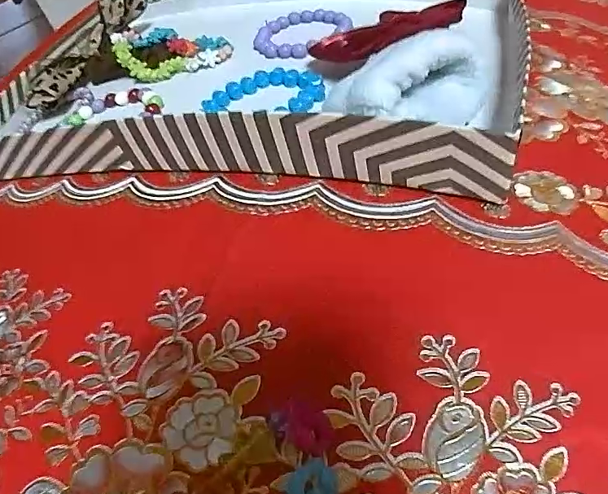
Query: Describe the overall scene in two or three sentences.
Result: A shallow box with a brown and beige striped outside sits on a bright red tablecloth decorated with gold and silver flowers. Inside the box are several colourful beaded bracelets and some soft fabric items, including a fluffy pale one and a shiny dark red one. Some blurry pink and blue shapes show at the bottom of the view.
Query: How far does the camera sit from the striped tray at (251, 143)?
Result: Approximately 8.6 in
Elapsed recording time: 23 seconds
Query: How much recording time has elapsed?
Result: 23 seconds
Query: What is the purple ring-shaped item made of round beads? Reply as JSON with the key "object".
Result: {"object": "beaded bracelet"}
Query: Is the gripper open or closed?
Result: Can't tell; no jaws clearly visible
